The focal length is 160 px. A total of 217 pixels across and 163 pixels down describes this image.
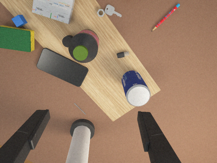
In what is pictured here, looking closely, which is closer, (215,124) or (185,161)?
(215,124)

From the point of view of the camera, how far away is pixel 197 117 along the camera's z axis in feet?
1.982

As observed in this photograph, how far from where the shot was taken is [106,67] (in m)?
0.516

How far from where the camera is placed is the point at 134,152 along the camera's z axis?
661 millimetres

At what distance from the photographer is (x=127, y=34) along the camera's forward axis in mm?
480

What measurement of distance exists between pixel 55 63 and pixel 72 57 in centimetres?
14.9

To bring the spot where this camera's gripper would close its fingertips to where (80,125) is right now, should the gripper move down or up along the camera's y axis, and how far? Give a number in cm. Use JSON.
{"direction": "down", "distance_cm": 13.5}

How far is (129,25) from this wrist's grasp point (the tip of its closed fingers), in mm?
412

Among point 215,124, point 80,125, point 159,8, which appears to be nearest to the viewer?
point 159,8

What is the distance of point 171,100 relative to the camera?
57.1 cm

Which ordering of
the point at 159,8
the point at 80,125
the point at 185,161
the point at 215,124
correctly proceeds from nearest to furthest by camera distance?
the point at 159,8
the point at 80,125
the point at 215,124
the point at 185,161

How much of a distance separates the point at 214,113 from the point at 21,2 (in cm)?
73.5

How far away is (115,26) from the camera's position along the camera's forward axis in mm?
470

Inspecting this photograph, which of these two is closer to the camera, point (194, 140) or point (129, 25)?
point (129, 25)

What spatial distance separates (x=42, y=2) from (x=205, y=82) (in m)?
0.562

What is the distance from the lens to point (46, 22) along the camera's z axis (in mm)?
458

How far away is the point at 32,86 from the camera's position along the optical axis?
0.534 metres

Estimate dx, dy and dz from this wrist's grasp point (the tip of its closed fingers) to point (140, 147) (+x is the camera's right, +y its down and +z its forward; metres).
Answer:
(0.140, 0.246, 0.541)

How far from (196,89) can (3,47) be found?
62.7 centimetres

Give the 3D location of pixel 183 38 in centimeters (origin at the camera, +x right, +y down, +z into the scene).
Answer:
(22.9, -13.2, 48.9)

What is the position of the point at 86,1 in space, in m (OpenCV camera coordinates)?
(-0.061, -0.220, 0.441)

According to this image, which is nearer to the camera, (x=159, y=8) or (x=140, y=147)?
(x=159, y=8)

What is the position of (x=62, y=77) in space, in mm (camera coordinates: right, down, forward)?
(-150, -13, 515)

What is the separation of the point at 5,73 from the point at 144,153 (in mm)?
599

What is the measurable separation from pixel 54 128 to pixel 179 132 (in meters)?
0.485

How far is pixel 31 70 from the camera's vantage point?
1.683ft
